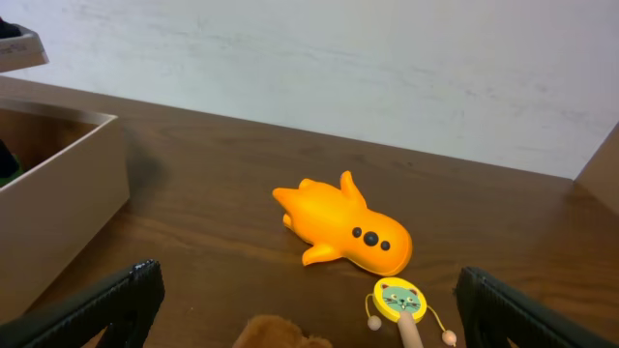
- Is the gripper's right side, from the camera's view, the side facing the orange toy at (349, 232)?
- Yes
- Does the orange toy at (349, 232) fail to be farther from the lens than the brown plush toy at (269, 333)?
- No
